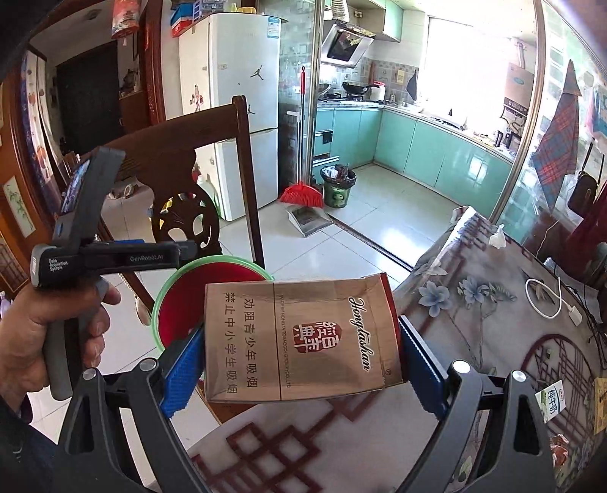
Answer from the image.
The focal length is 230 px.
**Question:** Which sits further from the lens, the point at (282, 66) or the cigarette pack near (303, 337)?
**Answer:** It's the point at (282, 66).

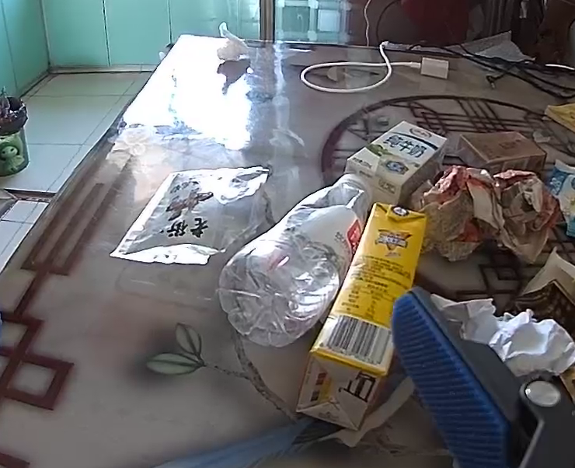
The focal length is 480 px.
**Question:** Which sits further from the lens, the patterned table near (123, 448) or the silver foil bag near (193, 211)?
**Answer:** It's the silver foil bag.

